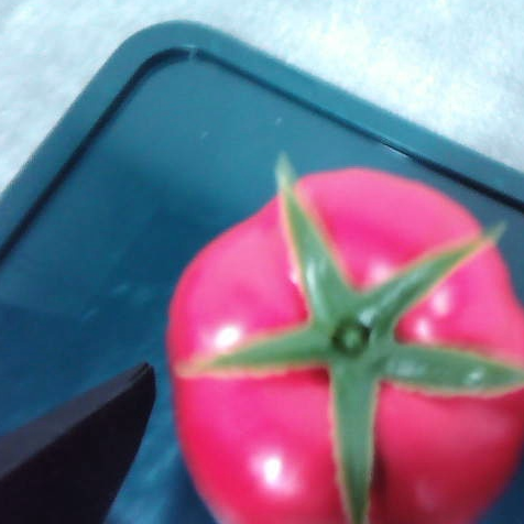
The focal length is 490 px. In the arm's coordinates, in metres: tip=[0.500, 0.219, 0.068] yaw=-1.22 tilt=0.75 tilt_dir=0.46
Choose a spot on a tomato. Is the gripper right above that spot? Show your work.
Tomato: pixel (350, 360)
Spot straight below the gripper: (340, 377)
Error right in the image ≈ 0.005 m
Error up in the image ≈ -0.004 m
Image right, in the arm's axes = (cos(yaw), sin(yaw)) = (cos(-1.22), sin(-1.22)) = (0.344, -0.939)
Image up, in the arm's axes = (-sin(yaw), cos(yaw)) = (0.939, 0.344)
Move = error right × image right + error up × image up = 0.005 × (0.344, -0.939) + (-0.004) × (0.939, 0.344) = (-0.002, -0.006) m
New position = tip + move = (0.500, 0.219) + (-0.002, -0.006) = (0.498, 0.213) m
Length of the move = √((-0.002)² + (-0.006)²) = 0.006 m
Lined up (within 0.02 m)? 0.006 < 0.02, so yes
